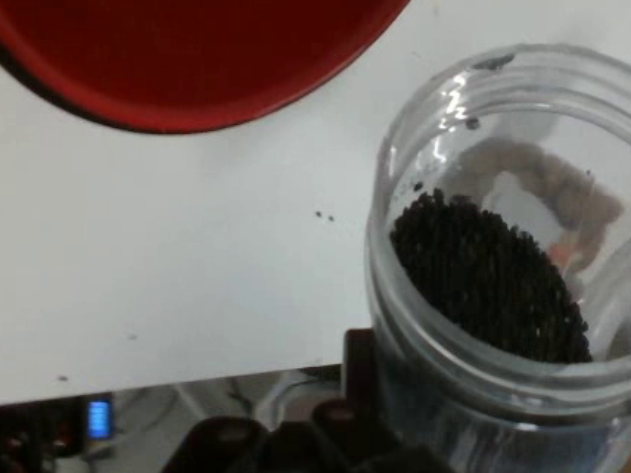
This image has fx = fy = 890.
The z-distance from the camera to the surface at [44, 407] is 751mm.
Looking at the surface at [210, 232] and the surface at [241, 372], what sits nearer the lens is the surface at [210, 232].
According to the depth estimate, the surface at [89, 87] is 219mm from the camera.
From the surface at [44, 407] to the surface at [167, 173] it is 473mm.
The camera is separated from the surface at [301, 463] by 138mm.
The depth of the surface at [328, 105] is 375mm.
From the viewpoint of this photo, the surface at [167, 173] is 340mm away.
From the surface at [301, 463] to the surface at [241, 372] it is 325mm.
